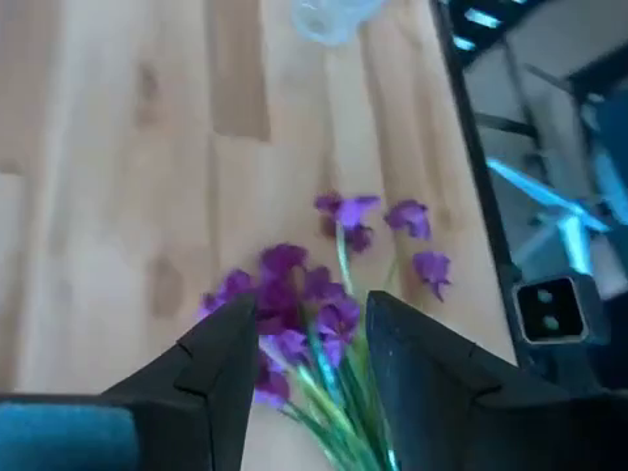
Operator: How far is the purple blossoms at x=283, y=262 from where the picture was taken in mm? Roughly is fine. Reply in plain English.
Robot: Roughly 243 millimeters.
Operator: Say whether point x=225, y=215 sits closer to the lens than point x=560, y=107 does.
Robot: Yes
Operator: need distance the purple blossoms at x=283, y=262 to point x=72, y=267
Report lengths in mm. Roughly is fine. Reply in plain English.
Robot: They're about 110 millimeters apart.
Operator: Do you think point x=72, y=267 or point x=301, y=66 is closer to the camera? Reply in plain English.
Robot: Looks like point x=72, y=267.
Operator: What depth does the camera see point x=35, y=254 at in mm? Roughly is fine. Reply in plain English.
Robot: I'd say 194 millimeters.
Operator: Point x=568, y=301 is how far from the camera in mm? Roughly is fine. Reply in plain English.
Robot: Approximately 292 millimeters.
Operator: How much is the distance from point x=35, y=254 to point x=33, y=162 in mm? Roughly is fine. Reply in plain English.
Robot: roughly 50 millimeters
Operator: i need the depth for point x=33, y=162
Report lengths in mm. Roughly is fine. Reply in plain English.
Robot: Somewhere near 208 millimeters.
